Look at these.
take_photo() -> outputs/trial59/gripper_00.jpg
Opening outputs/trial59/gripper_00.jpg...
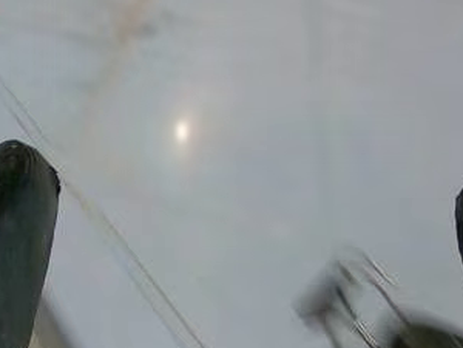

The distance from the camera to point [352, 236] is 241 mm.
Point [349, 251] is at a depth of 234 mm.
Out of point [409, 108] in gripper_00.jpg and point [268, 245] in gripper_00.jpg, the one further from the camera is point [409, 108] in gripper_00.jpg.
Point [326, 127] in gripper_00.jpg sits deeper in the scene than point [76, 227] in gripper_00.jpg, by 70 mm.
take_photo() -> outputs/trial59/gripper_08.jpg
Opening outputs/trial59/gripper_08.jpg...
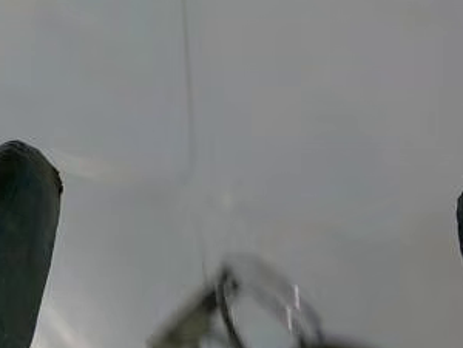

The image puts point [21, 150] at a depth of 93 mm.
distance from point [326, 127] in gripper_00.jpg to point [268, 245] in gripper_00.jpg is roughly 87 mm
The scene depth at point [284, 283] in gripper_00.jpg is 219 mm.
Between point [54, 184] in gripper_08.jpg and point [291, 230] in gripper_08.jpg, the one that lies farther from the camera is point [291, 230] in gripper_08.jpg.
